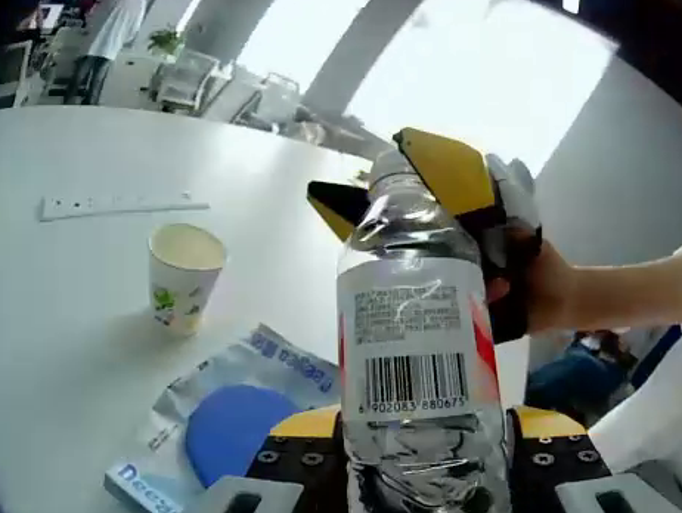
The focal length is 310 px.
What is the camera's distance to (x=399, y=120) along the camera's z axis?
2438mm

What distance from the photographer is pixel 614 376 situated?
110.2cm

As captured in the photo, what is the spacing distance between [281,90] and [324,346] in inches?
89.37

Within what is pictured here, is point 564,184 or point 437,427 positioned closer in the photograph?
point 437,427

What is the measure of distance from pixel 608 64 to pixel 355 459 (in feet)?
8.943

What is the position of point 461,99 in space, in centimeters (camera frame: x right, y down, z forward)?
(86.9, -125.3, 211.0)

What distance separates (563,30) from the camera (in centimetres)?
150.8

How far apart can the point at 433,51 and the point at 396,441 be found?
2.862 metres

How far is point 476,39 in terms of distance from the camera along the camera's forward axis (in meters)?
1.951

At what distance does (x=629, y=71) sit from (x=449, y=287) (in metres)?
2.700

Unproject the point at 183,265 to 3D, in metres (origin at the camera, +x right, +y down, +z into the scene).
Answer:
(-0.141, 0.005, 0.253)

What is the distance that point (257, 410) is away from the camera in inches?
8.73

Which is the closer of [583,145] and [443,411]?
[443,411]

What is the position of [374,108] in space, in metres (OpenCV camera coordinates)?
(0.232, -1.304, 2.549)

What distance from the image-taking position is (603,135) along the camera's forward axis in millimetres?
1470

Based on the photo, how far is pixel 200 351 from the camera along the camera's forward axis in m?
0.257

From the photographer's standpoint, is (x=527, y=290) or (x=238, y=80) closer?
(x=527, y=290)

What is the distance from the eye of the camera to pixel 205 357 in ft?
0.838

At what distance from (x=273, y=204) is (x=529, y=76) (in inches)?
88.88

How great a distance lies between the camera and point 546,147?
1771 mm

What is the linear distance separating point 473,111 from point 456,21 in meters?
0.935

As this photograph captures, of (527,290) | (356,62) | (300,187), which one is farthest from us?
(356,62)

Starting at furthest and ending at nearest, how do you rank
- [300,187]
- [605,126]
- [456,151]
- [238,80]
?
[605,126] > [238,80] > [300,187] > [456,151]
